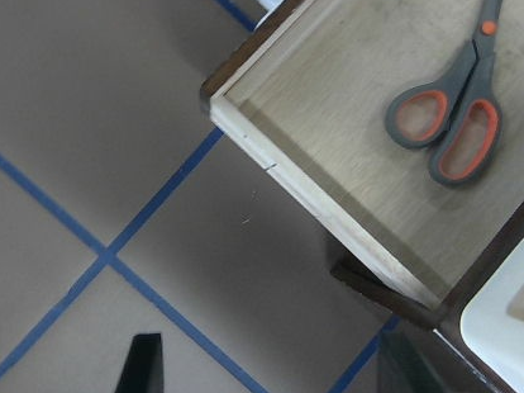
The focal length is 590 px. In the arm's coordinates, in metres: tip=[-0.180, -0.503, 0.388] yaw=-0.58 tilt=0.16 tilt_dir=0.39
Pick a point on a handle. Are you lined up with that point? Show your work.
Handle: pixel (461, 157)
Where the gripper would land: (199, 225)
Gap right in the picture: about 0.192 m
Gap up in the picture: about 0.061 m
Picture right, in the arm's axes = (cos(yaw), sin(yaw)) = (cos(-0.58), sin(-0.58)) = (0.836, -0.548)
Picture up, in the arm's axes = (-sin(yaw), cos(yaw)) = (0.548, 0.836)
Move = gap right * picture right + gap up * picture up = 0.192 * (0.836, -0.548) + 0.061 * (0.548, 0.836) = (0.194, -0.054) m
Target = tip + move = (-0.180, -0.503) + (0.194, -0.054) = (0.014, -0.557) m
Distance to move = sqrt(0.194^2 + (-0.054)^2) = 0.201 m
Lined up (within 0.02 m)? 0.201 >= 0.02, so no
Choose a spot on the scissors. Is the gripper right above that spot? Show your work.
Scissors: pixel (452, 113)
Where the gripper would land: (199, 225)
Gap right in the picture: about 0.187 m
Gap up in the picture: about 0.095 m
Picture right, in the arm's axes = (cos(yaw), sin(yaw)) = (cos(-0.58), sin(-0.58)) = (0.836, -0.548)
Picture up, in the arm's axes = (-sin(yaw), cos(yaw)) = (0.548, 0.836)
Move = gap right * picture right + gap up * picture up = 0.187 * (0.836, -0.548) + 0.095 * (0.548, 0.836) = (0.208, -0.023) m
Target = tip + move = (-0.180, -0.503) + (0.208, -0.023) = (0.028, -0.526) m
Distance to move = sqrt(0.208^2 + (-0.023)^2) = 0.209 m
Lined up (within 0.02 m)? 0.209 >= 0.02, so no
